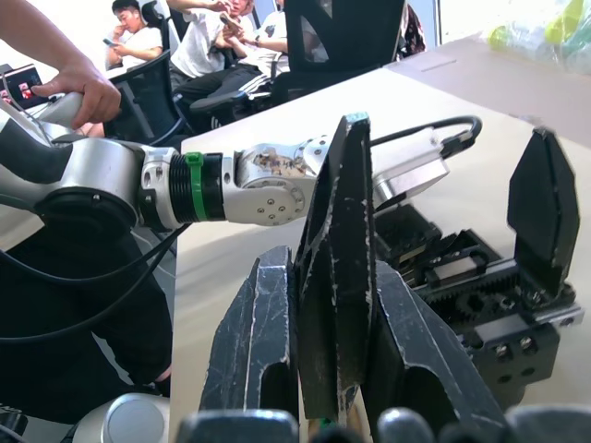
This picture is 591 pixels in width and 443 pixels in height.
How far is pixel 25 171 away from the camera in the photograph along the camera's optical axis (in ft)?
0.790

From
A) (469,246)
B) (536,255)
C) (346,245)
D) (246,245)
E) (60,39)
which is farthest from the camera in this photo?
(60,39)

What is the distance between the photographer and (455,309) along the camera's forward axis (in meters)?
0.159

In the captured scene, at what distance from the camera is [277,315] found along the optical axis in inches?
2.51

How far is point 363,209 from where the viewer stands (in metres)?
0.065

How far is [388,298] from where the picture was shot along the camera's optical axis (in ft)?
0.233

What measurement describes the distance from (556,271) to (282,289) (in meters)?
0.124

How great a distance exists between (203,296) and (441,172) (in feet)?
0.735

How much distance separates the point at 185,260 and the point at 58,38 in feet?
1.371

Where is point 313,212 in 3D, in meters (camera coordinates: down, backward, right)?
(-0.001, -0.073, 0.003)

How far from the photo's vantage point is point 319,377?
0.246ft

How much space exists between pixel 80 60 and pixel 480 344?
623 millimetres

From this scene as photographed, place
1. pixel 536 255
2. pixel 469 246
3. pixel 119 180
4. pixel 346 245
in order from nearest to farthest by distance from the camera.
pixel 346 245
pixel 536 255
pixel 469 246
pixel 119 180

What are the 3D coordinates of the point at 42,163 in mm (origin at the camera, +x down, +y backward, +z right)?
(-39, -249, -175)

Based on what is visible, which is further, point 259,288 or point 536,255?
point 536,255

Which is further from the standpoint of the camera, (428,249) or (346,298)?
(428,249)

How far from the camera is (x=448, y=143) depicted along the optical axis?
7.42 inches

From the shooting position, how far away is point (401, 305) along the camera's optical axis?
0.069 meters

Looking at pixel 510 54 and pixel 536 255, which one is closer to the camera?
pixel 536 255

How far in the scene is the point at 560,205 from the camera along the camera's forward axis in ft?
0.407

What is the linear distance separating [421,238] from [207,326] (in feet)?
0.594

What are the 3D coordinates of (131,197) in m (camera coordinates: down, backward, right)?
(-0.016, -0.266, -0.121)

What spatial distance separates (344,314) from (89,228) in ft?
0.828
